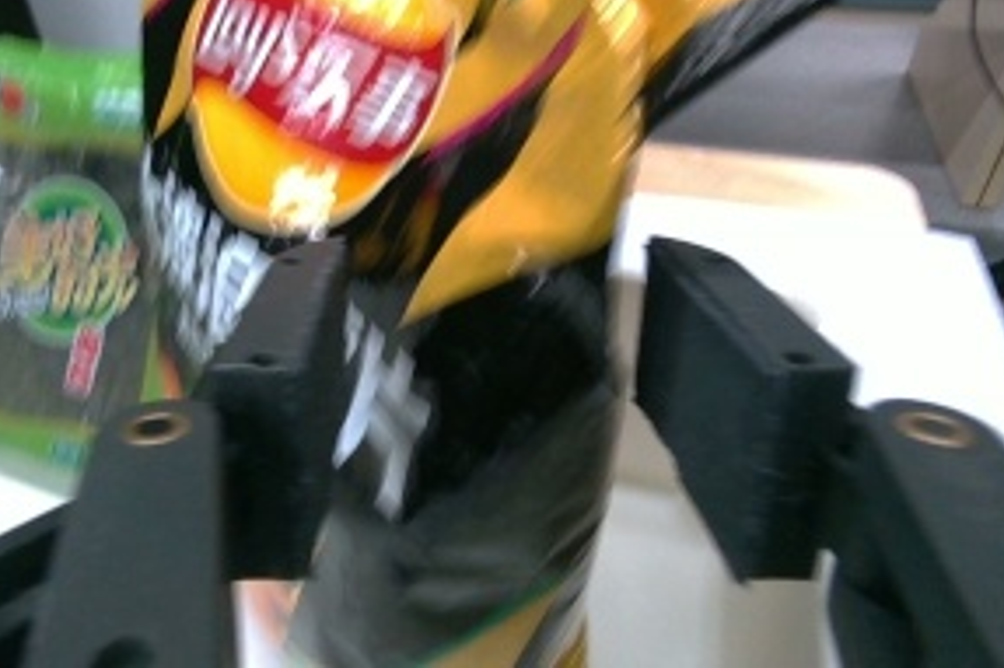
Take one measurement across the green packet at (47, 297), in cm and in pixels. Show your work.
Actual size ≈ 13.9 cm
Endpoints: (36, 480), (62, 54)
Size in pixels = sqrt((62 - 36)^2 + (480 - 54)^2) = 427 px
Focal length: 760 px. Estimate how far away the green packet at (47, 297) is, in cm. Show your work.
Depth = focal length * actual size / size in pixels = 760 * 13.9 / 427 = 24.7 cm
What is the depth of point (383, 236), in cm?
9.8
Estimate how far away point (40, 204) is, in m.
0.239
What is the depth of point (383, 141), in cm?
9.8
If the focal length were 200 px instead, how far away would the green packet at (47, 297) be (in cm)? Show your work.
Depth = focal length * actual size / size in pixels = 200 * 13.9 / 427 = 6.5 cm
